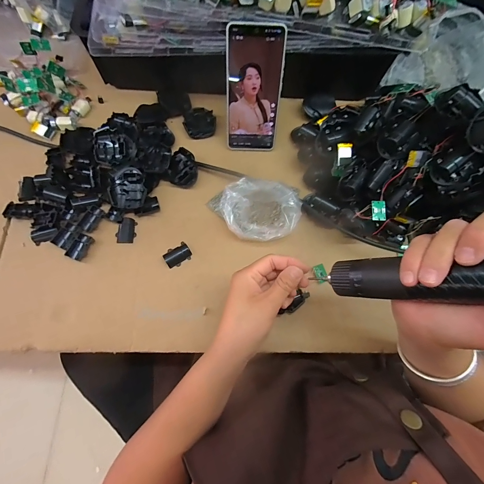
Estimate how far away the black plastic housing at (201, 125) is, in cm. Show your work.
Opposite edges: (182, 123), (216, 123)
True span across the view ~ 5.7 cm
Apparent span = 216 - 182 = 34 px
Focal length ~ 270 px
Depth = focal length * true span / apparent span = 270 * 5.7 / 34 = 45.3 cm
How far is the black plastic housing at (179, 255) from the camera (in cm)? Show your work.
Opposite edges: (165, 263), (189, 248)
True span across the view ~ 4.0 cm
Apparent span = sqrt((189 - 165)**2 + (263 - 248)**2) = 28 px
Depth = focal length * true span / apparent span = 270 * 4.0 / 28 = 38.6 cm
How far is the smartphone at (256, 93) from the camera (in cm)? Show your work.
Opposite edges: (256, 22), (256, 150)
True span across the view ~ 18.8 cm
Apparent span = 150 - 22 = 128 px
Depth = focal length * true span / apparent span = 270 * 18.8 / 128 = 39.7 cm
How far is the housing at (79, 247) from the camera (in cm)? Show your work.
Opposite edges: (86, 234), (72, 259)
True span across the view ~ 4.0 cm
Apparent span = sqrt((86 - 72)**2 + (259 - 234)**2) = 29 px
Depth = focal length * true span / apparent span = 270 * 4.0 / 29 = 37.2 cm
